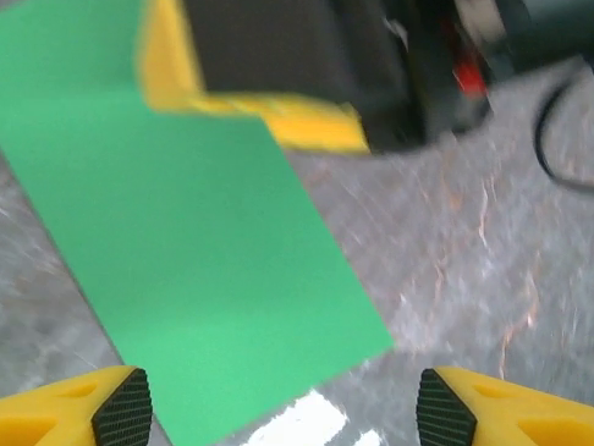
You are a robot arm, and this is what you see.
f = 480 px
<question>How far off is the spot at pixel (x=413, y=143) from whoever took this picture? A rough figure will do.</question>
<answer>~17cm</answer>
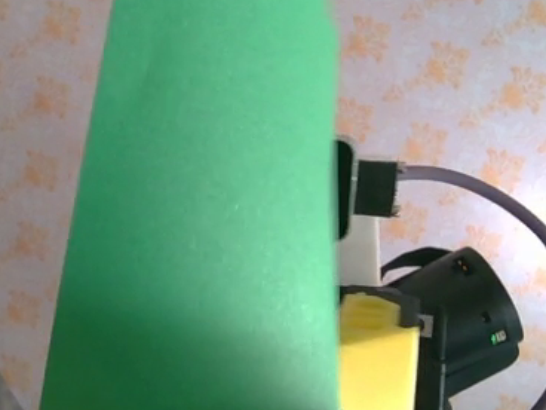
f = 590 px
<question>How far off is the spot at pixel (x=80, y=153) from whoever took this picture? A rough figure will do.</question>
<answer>~73cm</answer>
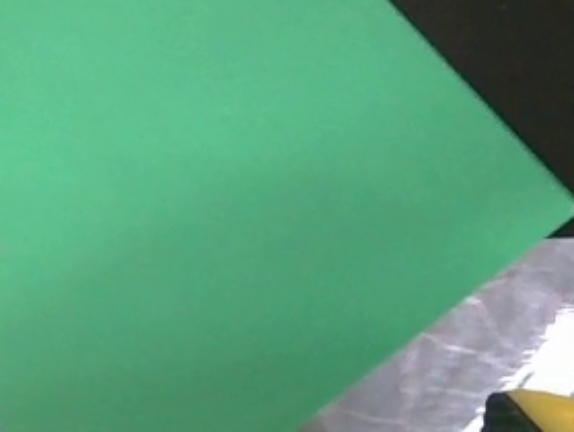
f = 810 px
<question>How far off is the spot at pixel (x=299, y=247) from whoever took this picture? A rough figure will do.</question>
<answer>~11cm</answer>
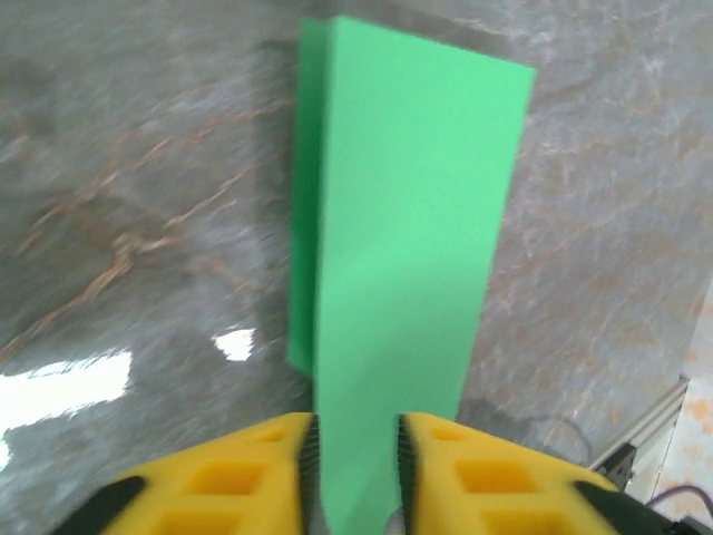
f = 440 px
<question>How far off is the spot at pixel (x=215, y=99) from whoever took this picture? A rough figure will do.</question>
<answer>~11cm</answer>
